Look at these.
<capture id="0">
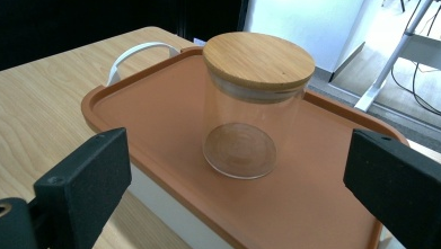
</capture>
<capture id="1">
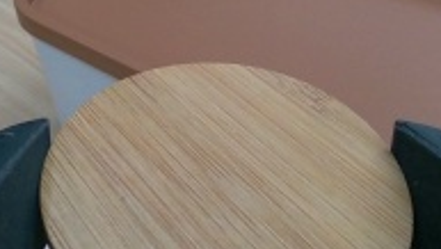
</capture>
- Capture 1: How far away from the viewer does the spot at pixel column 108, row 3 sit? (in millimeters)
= 283
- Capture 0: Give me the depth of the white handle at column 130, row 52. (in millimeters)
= 250
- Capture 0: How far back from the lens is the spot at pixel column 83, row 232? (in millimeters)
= 64
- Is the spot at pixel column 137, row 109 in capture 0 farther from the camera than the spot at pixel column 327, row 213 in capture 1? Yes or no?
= Yes.
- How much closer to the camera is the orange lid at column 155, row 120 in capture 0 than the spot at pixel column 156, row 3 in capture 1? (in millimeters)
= 67
